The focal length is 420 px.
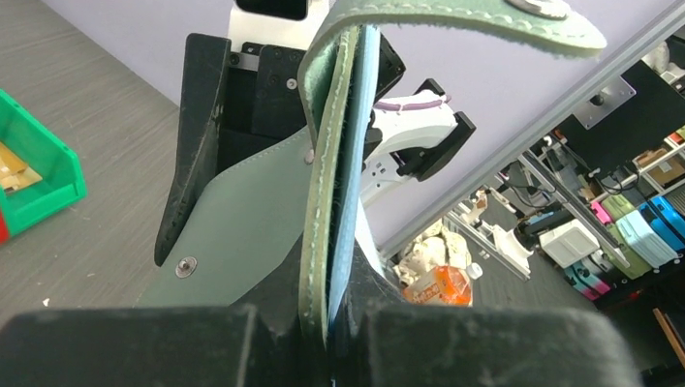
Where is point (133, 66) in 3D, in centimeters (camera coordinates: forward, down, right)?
(89.1, -27.8, -45.7)

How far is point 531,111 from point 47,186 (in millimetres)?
852

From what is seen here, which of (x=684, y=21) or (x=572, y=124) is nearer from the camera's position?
(x=684, y=21)

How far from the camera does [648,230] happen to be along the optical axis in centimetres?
442.5

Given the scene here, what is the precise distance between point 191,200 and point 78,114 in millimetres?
686

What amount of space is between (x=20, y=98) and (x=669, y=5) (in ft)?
3.573

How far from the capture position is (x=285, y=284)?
91 millimetres

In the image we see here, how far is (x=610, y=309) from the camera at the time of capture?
4.860 meters

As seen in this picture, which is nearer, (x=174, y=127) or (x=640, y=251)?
(x=174, y=127)

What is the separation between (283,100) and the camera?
0.744ft

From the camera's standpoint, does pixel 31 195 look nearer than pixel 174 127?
Yes

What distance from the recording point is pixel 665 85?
2.755ft

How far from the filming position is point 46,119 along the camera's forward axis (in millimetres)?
671

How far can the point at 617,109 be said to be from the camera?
35.02 inches

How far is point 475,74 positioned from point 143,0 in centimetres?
68.6

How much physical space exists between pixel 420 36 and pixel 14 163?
70.1cm

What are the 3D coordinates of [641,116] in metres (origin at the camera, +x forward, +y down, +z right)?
(0.867, -0.159, 0.617)

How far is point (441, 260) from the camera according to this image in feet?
3.423

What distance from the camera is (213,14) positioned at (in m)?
0.827

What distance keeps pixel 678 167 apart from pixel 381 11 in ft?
19.619

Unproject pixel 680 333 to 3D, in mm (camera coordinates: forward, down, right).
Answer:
(2756, 902, 2181)

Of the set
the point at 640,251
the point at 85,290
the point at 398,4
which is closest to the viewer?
the point at 398,4

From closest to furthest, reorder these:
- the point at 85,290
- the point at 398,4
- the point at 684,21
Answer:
the point at 398,4 → the point at 85,290 → the point at 684,21
